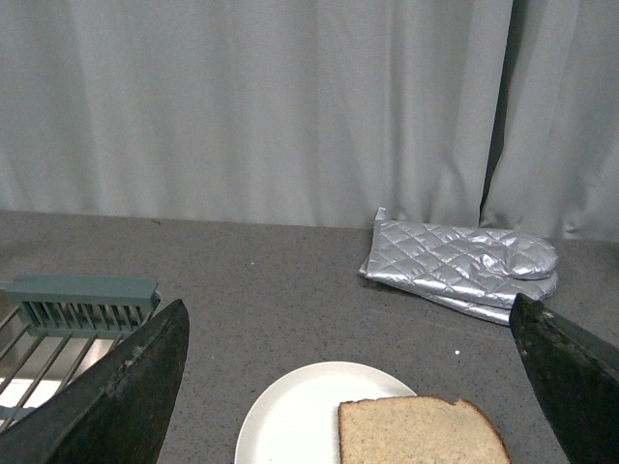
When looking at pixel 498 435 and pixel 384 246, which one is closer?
pixel 498 435

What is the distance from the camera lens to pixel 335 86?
538 millimetres

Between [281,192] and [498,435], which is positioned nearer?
[498,435]

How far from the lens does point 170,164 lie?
2.032 feet

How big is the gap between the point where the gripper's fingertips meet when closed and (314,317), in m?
0.39

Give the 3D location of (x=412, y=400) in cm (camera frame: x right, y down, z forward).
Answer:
(9.6, 15.2, 35.8)

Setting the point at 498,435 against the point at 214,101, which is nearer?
the point at 498,435

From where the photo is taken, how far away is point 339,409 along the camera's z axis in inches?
14.35

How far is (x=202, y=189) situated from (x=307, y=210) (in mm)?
176

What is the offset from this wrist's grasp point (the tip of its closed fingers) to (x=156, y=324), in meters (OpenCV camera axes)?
(-0.044, 0.001, -0.016)

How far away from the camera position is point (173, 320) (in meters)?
0.09

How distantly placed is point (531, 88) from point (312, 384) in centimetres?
46.4

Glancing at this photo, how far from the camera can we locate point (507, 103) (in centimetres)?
53.2

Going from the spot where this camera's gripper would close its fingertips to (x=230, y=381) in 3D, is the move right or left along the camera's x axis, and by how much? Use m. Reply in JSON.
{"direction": "left", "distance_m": 0.093}

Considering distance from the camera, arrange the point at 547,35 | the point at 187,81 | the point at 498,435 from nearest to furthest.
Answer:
the point at 498,435 < the point at 547,35 < the point at 187,81

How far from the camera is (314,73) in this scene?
53.1 centimetres

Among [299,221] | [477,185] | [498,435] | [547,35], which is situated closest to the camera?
[498,435]

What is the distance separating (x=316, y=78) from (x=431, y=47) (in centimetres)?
15.8

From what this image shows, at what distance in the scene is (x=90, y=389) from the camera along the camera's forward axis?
67mm

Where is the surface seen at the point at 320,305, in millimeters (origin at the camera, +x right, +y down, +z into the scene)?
(15, 88, 498)

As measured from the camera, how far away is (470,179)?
1.934ft

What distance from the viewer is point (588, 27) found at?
0.50 meters

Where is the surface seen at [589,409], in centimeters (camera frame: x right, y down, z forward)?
(5.5, 3.3, 7.4)

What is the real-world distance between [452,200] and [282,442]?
442 millimetres

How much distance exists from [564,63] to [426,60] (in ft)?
0.56

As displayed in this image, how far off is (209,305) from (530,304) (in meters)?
0.45

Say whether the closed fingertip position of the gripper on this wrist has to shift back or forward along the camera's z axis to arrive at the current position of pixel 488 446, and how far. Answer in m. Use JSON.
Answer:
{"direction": "forward", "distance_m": 0.217}
